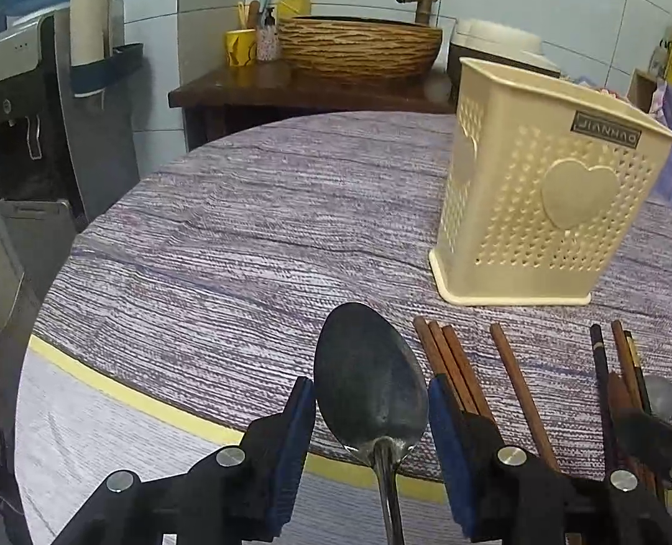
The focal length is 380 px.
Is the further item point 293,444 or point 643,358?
point 643,358

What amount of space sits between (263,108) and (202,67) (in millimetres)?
251

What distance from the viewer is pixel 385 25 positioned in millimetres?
629

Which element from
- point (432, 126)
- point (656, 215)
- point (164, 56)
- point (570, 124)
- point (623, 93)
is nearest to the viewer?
point (570, 124)

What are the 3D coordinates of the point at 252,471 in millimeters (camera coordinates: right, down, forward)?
(-20, 44, 75)

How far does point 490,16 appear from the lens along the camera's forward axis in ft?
2.902

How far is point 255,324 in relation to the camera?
0.233 m

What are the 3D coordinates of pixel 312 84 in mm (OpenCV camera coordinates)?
(-57, -401, 743)

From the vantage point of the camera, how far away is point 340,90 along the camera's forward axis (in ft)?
2.302

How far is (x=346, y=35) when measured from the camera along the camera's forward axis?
2.113ft

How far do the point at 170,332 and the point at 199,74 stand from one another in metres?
0.856

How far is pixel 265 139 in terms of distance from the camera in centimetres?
46.9

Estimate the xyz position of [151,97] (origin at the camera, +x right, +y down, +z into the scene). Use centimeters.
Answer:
(-46.8, -43.5, 80.0)

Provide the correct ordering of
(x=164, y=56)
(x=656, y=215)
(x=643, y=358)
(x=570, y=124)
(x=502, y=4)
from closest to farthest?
(x=570, y=124) → (x=643, y=358) → (x=656, y=215) → (x=164, y=56) → (x=502, y=4)

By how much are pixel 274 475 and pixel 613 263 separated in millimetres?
368

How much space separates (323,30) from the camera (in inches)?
25.55

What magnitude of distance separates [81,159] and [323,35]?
1.904 feet

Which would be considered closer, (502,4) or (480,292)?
(480,292)

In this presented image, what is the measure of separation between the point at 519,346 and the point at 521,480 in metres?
0.184

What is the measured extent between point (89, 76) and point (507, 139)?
2.514 ft

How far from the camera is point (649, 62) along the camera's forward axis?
806 mm

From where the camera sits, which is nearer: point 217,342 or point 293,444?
point 293,444

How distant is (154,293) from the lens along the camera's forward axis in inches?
9.85
